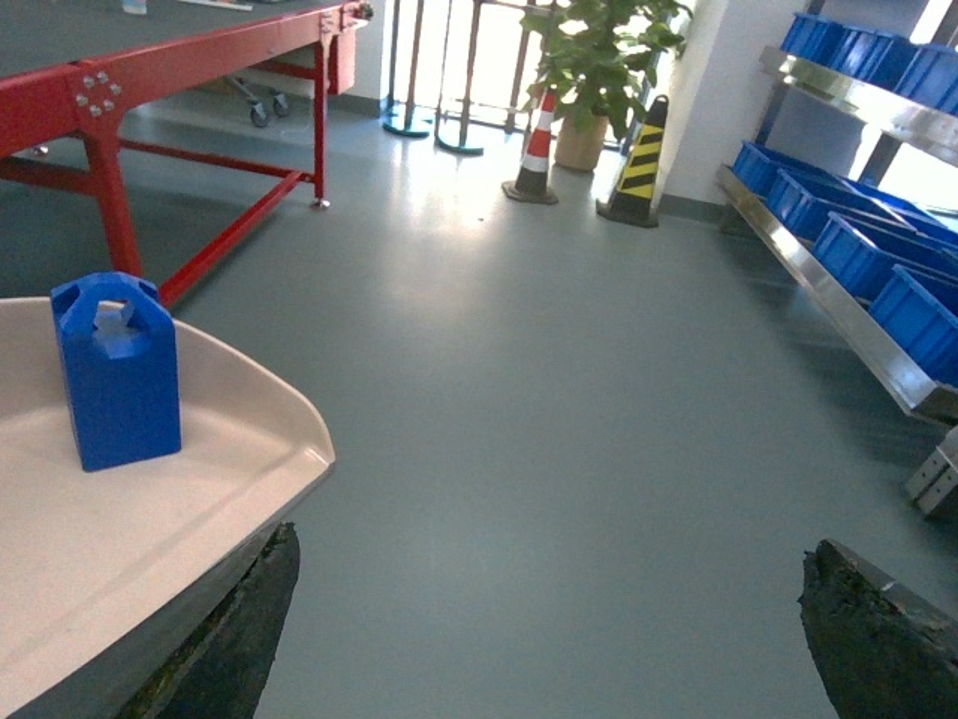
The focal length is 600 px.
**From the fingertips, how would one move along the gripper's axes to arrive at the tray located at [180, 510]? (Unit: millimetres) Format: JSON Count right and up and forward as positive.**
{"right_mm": -157, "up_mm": -129, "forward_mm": 133}

